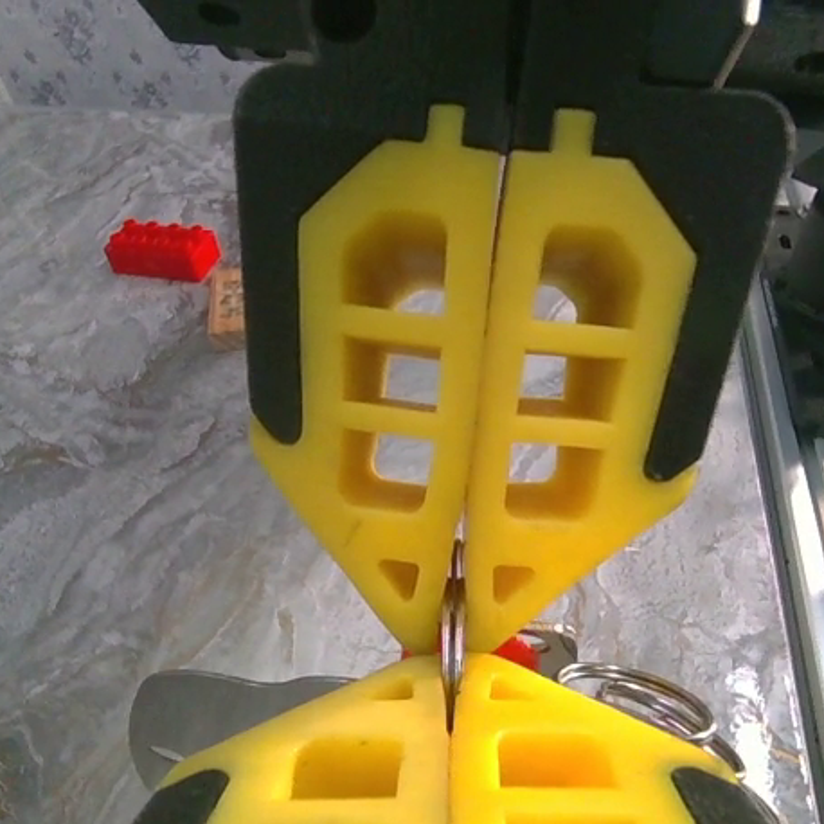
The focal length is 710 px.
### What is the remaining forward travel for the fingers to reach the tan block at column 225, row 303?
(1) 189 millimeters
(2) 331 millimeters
2

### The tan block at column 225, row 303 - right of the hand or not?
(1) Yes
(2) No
2

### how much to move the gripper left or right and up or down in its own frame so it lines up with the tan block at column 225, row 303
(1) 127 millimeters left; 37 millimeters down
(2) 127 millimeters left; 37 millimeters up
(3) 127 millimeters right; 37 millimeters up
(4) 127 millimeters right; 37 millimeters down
1

